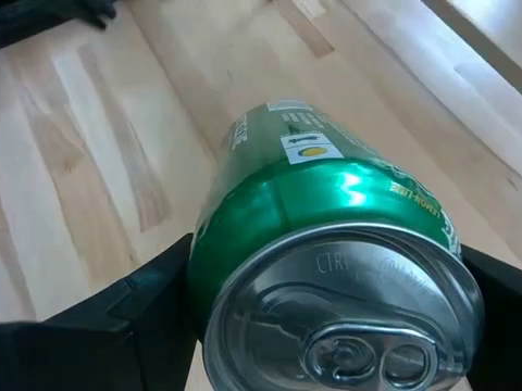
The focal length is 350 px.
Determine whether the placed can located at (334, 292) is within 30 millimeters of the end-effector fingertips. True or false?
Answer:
false
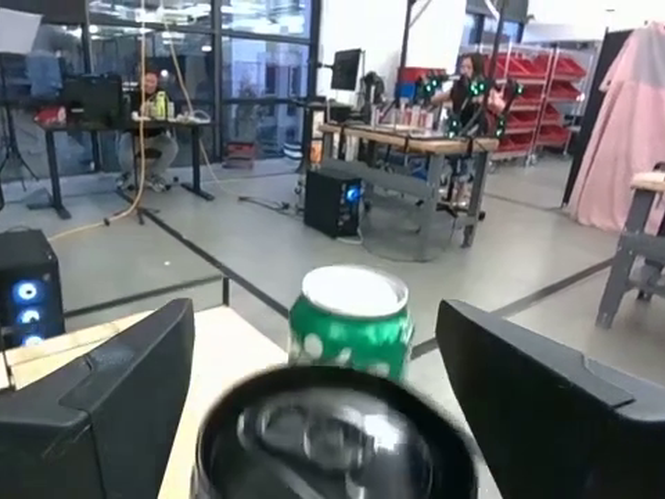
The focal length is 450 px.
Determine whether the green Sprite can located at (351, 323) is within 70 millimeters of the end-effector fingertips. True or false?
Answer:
false
